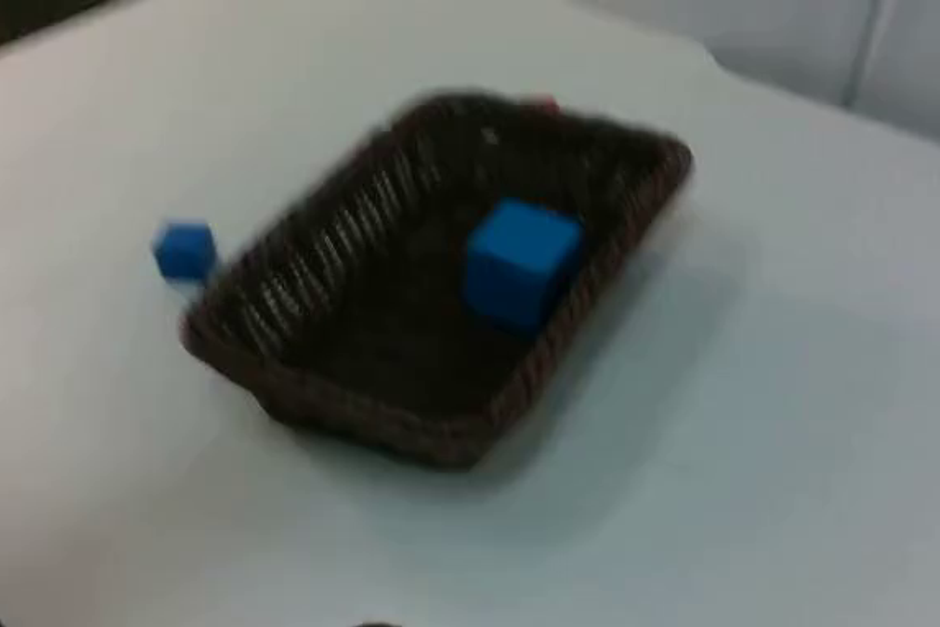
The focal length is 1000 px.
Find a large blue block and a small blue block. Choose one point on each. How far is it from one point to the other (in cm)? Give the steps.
Large blue block: at (522, 265), depth: about 53.5 cm
Small blue block: at (184, 250), depth: about 62.8 cm
Gap in the image plane: about 20.3 cm
Depth gap = 62.8 - 53.5 = 9.3 cm
Distance = sqrt(gap in the image plane^2 + depth gap^2) = sqrt(20.3^2 + 9.3^2) = 22.3 cm
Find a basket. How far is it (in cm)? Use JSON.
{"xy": [433, 281], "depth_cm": 61.4}
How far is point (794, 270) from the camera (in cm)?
61.4
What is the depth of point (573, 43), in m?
0.839
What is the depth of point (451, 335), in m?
0.578
